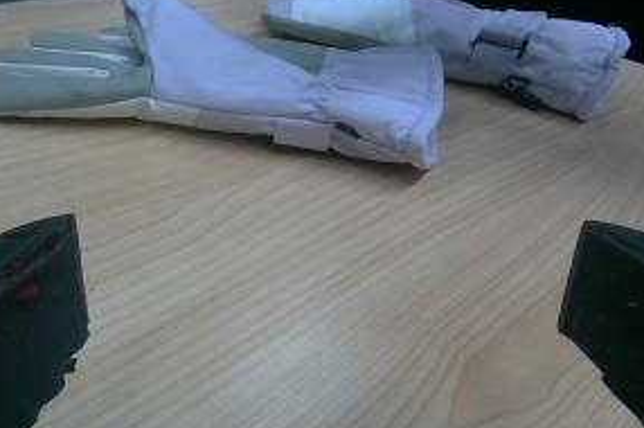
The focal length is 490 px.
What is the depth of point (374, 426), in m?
0.135
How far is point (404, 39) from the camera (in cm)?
32.3
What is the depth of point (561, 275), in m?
0.187
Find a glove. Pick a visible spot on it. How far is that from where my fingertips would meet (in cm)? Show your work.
Where the fingertips would meet: at (318, 251), depth ≈ 11.4 cm
Glove: at (541, 55), depth ≈ 29.5 cm
Forward = object depth - fingertip depth = 29.5 - 11.4 = 18.1 cm
Right of the fingertips ≈ 15.1 cm
Down from the fingertips ≈ -10.7 cm
Distance = sqrt(forward^2 + right^2 + down^2) = sqrt(18.1^2 + 15.1^2 + (-10.7)^2) = 25.9 cm
